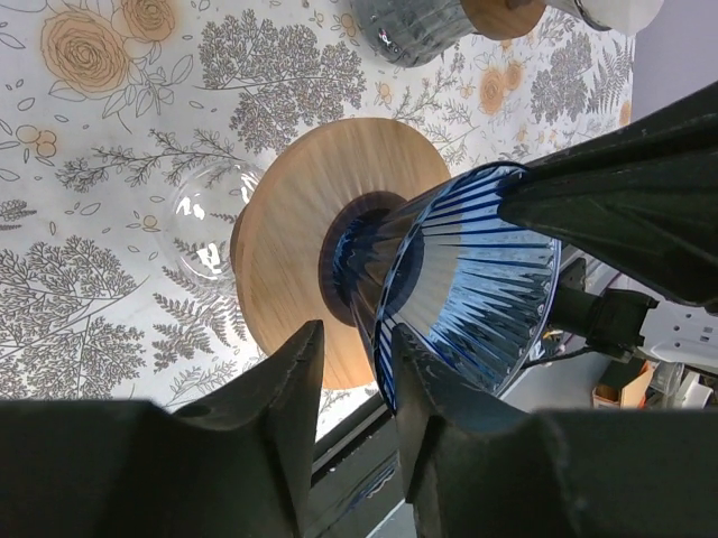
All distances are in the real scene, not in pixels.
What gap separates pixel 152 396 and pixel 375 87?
28.4 cm

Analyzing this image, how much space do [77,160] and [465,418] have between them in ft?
0.821

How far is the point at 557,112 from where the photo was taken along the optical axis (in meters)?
0.547

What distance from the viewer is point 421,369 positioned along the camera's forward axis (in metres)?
0.098

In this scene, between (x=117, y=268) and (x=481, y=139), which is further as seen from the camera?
(x=481, y=139)

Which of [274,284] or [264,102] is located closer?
[274,284]

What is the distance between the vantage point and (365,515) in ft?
1.529

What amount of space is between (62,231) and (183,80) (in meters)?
0.111

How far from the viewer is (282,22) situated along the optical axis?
0.951ft

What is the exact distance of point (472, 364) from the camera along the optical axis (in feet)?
0.627

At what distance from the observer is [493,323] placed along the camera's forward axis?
195 millimetres

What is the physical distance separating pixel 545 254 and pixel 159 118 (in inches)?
8.83

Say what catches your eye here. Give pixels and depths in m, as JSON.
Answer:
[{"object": "grey vessel", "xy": [413, 25], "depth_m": 0.297}]

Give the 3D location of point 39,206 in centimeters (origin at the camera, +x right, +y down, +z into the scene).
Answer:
(-16.8, -3.5, 22.7)

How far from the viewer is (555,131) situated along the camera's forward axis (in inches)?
21.88

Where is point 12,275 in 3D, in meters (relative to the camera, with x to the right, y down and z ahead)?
(-0.182, 0.001, 0.226)

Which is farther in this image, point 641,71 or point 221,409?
point 641,71

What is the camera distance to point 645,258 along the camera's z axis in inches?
5.91
